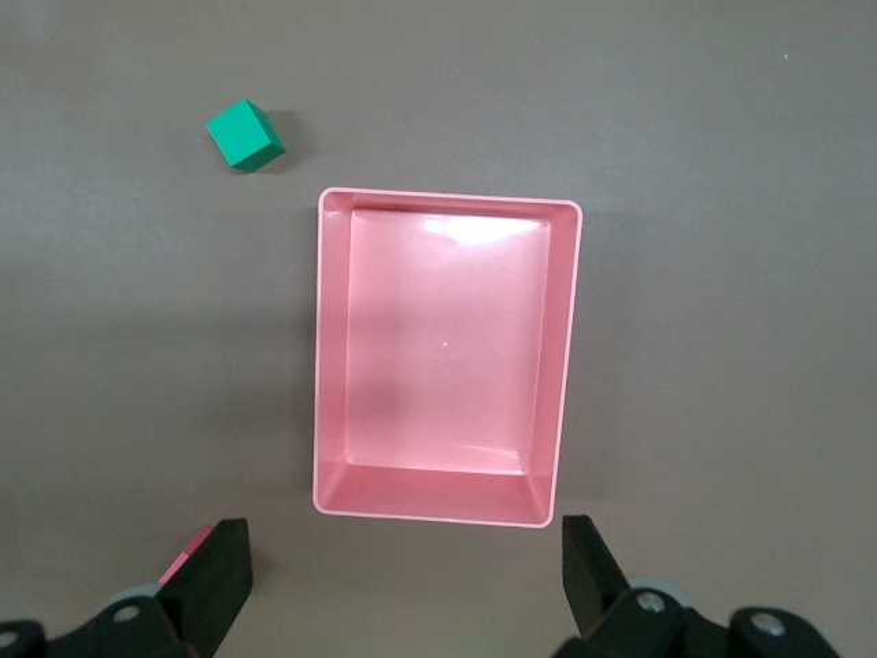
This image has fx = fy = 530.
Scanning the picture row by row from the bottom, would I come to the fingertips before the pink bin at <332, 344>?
yes

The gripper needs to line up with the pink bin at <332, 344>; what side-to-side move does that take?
102 mm to the left

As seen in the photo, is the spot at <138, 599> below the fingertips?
yes

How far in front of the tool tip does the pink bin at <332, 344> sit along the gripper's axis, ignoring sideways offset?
406 mm

